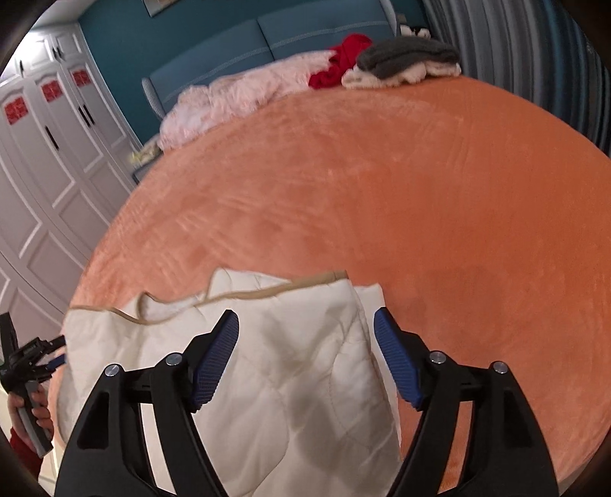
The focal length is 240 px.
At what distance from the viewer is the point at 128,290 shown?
0.382 meters

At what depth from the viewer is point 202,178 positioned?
0.607m

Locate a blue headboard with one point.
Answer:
[267, 34]

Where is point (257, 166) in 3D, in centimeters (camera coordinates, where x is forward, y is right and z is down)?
(51.9, -11.2, -19.1)

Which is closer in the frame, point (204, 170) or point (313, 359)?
point (313, 359)

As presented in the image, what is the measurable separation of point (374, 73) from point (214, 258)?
2.933ft

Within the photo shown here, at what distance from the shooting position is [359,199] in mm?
324

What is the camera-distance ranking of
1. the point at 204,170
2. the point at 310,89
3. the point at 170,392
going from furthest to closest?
the point at 310,89, the point at 204,170, the point at 170,392

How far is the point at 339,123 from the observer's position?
54.8 cm

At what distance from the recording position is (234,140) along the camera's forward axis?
0.761 metres

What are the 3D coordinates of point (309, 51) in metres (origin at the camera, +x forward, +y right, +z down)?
(1.160, 0.023, -1.305)

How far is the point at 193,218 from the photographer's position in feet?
1.509

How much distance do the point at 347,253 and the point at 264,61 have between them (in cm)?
160.9

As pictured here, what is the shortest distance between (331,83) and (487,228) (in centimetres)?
104.4

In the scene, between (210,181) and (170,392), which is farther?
(210,181)

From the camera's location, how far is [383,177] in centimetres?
34.2

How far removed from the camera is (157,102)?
1274 millimetres

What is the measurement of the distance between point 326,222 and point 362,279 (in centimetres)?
10.6
